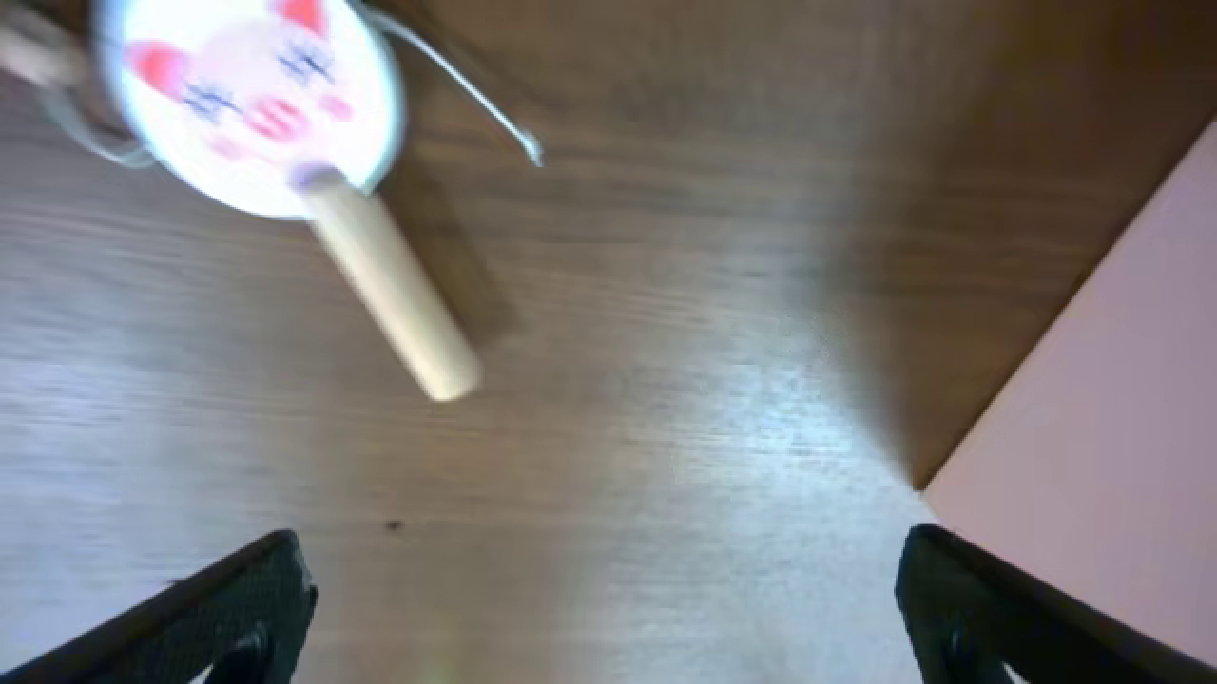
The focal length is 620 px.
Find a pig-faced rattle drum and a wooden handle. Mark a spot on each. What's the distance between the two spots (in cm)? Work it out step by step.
Pig-faced rattle drum: pixel (255, 84), depth ≈ 11.5 cm
Wooden handle: pixel (352, 225), depth ≈ 13.1 cm
Gap in the image plane ≈ 2.6 cm
Depth gap = 13.1 − 11.5 = 1.6 cm
Straight-line distance = √(gap in the image plane² + depth gap²) = √(2.6² + 1.6²) = 3.1 cm
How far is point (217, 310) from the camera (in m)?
0.150
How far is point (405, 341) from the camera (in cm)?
14.7
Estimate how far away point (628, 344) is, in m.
0.172
